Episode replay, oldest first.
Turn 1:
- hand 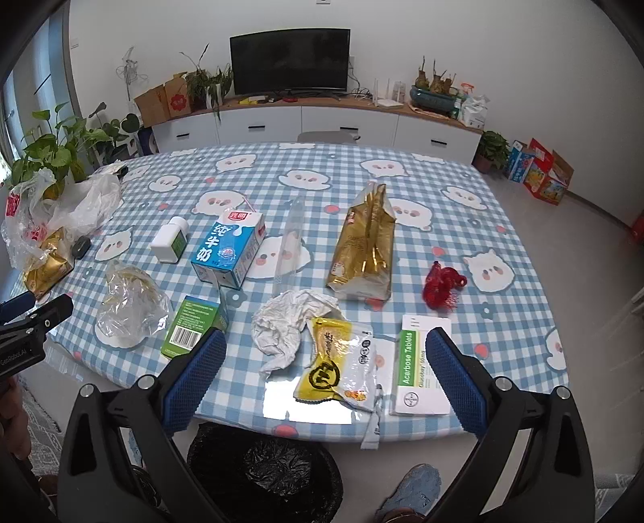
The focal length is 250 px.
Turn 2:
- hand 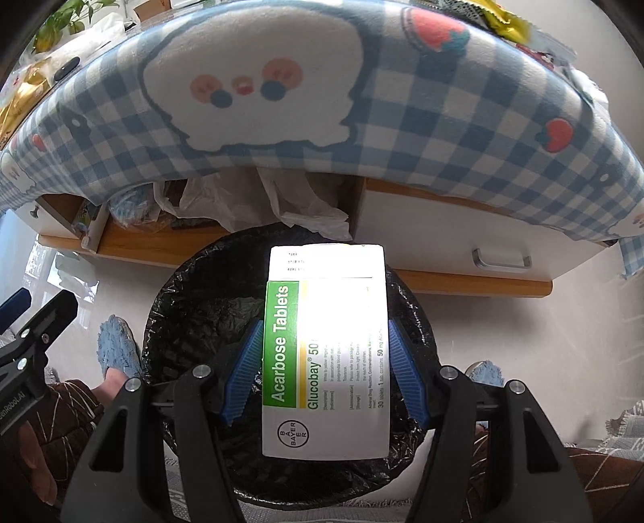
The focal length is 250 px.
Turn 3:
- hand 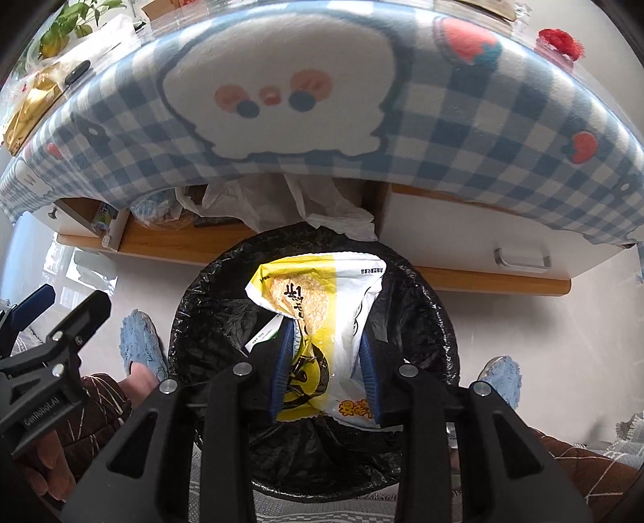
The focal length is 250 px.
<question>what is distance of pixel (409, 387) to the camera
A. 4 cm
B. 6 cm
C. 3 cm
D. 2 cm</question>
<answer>B. 6 cm</answer>
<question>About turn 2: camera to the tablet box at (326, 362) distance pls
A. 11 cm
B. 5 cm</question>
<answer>A. 11 cm</answer>
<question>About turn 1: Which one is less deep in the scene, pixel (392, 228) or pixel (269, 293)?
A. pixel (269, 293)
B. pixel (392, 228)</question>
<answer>A. pixel (269, 293)</answer>
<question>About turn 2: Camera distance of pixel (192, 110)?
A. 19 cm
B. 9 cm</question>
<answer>B. 9 cm</answer>
